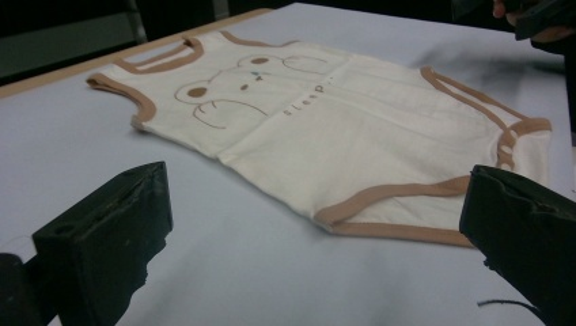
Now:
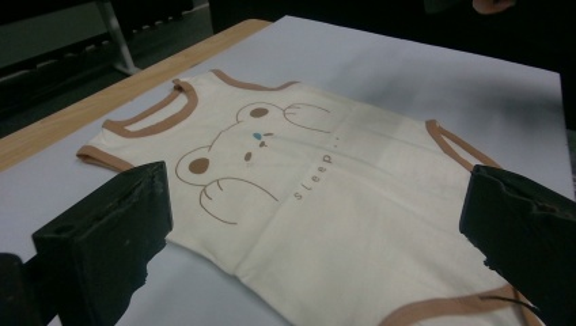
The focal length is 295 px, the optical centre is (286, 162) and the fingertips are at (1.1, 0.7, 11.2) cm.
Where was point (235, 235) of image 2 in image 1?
[222, 135]
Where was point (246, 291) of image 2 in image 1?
[225, 168]
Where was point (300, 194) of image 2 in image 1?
[290, 111]
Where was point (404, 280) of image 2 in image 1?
[383, 169]
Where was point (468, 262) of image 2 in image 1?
[449, 157]
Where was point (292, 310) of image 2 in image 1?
[268, 183]
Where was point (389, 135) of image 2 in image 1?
[383, 77]
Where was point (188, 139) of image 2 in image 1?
[190, 75]
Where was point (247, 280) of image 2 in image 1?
[227, 161]
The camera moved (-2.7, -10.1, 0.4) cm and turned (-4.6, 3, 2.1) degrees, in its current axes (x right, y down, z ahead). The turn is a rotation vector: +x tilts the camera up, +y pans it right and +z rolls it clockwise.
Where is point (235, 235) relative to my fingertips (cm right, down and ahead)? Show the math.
Same point in image 1: (222, 135)
Lens distortion: small
With the camera's turn undone = (222, 135) rotated by (4.6, -3, -2.1) degrees = (203, 113)
Parallax in y = 113 - 235 = -122 px
Pixels from centre = 113 - 162 = -49 px
Depth = (focal length × move down - pixels from centre × move ahead) / parallax = (295 × (-10.1) - (-49) × 0.4) / (-122) = (-2979.5 - (-19.6)) / (-122) = -2959.9 / (-122) = 24.3 cm
Right of the camera = (x - centre x) × depth / focal length = (235 - 286) × 24.3 / 295 = -4.2 cm
Down from the camera = (y - centre y) × depth / focal length = (235 - 162) × 24.3 / 295 = 6.0 cm
From the fingertips = (right, down, depth) - fingertips = (-4.2, 6.0, 24.3) - (1.1, 0.7, 11.2) = (-5.3, 5.3, 13.1) cm
Between the fingers? no
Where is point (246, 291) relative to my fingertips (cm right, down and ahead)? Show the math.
Same point in image 1: (225, 168)
Lens distortion: small
With the camera's turn undone = (225, 168) rotated by (4.6, -3, -2.1) degrees = (208, 147)
Parallax in y = 147 - 291 = -144 px
Pixels from centre = 147 - 162 = -15 px
Depth = (focal length × move down - pixels from centre × move ahead) / parallax = (295 × (-10.1) - (-15) × 0.4) / (-144) = (-2979.5 - (-6)) / (-144) = -2973.5 / (-144) = 20.6 cm
Right of the camera = (x - centre x) × depth / focal length = (246 - 286) × 20.6 / 295 = -2.8 cm
Down from the camera = (y - centre y) × depth / focal length = (291 - 162) × 20.6 / 295 = 9.0 cm
From the fingertips = (right, down, depth) - fingertips = (-2.8, 9.0, 20.6) - (1.1, 0.7, 11.2) = (-3.9, 8.3, 9.4) cm
Between the fingers? no
